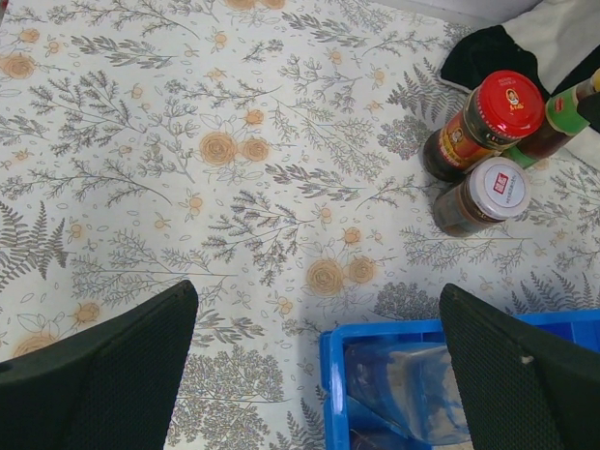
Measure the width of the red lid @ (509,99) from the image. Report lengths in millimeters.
~66 millimeters.
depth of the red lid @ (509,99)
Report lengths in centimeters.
~37 centimeters.
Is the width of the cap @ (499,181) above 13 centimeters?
No.
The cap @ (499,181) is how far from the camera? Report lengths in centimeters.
~40 centimeters.
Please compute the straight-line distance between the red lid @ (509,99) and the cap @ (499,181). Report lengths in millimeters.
~76 millimeters.
